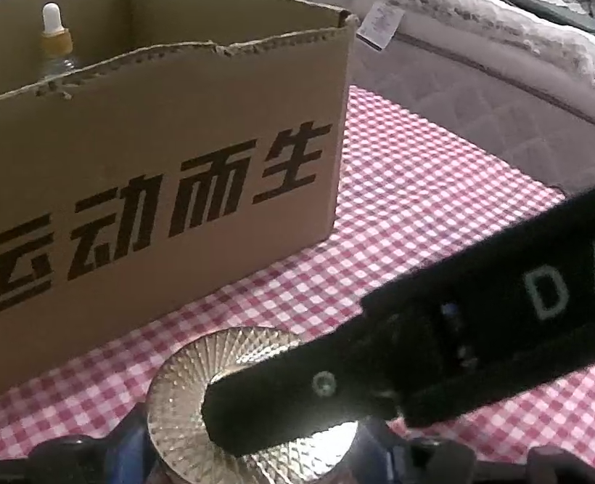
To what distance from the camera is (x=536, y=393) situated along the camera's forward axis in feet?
0.668

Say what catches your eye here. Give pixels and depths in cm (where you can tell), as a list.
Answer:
- checked table (464, 229)
- cardboard box (29, 200): 15.5 cm

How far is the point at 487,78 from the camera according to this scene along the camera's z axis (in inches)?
23.79

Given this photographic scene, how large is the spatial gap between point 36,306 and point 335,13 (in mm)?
165

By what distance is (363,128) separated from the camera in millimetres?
385

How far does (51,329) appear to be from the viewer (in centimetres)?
18.7

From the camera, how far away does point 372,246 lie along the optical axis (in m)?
0.274

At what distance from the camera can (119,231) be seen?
186 millimetres

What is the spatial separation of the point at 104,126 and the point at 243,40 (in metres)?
0.133

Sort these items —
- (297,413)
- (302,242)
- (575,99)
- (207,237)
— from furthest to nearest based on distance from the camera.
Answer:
(575,99), (302,242), (207,237), (297,413)

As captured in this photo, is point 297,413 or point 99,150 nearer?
point 297,413

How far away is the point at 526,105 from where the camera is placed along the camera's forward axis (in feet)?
1.900

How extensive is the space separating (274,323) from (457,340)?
157 mm

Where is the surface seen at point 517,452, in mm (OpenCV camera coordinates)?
(82, 75, 179)

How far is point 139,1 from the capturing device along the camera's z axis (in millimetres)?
339

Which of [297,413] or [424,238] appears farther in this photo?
[424,238]

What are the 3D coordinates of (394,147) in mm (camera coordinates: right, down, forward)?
(66, -64, 365)

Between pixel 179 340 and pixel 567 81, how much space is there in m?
0.502
